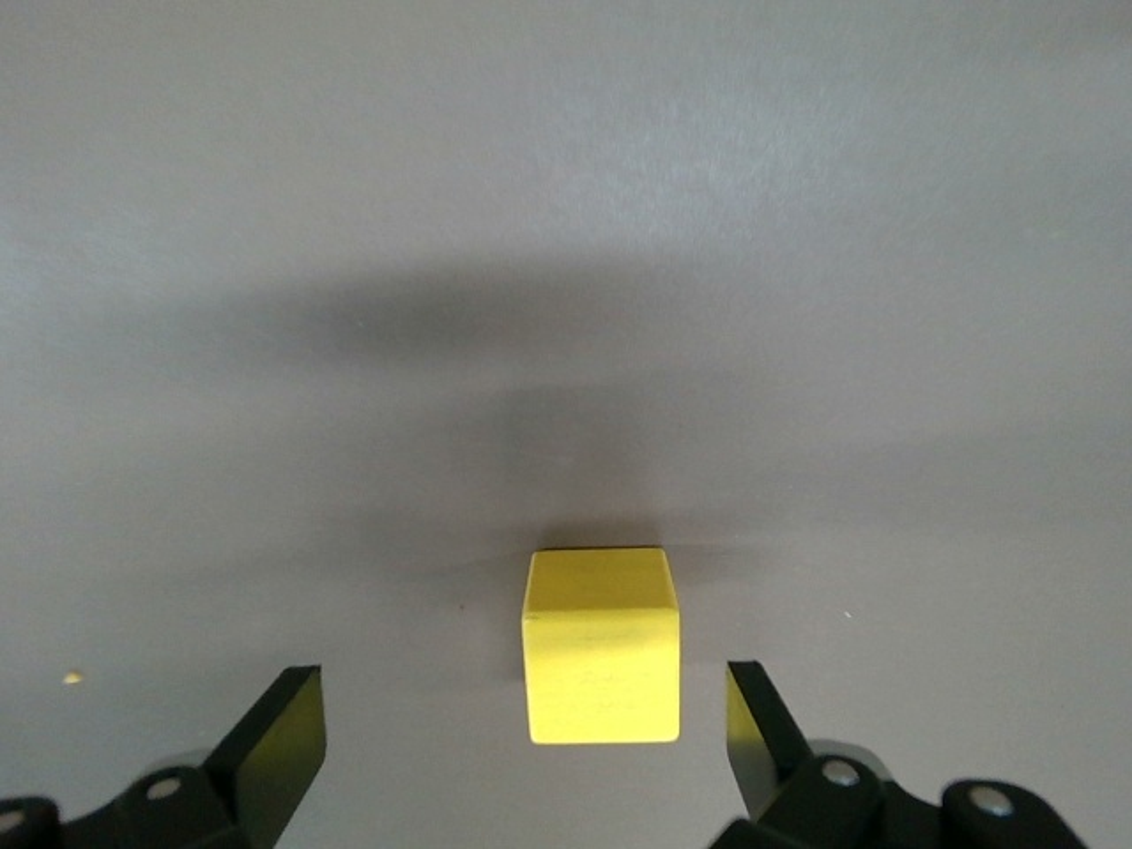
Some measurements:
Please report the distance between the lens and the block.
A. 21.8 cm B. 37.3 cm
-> A
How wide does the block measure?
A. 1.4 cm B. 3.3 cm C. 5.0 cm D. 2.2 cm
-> C
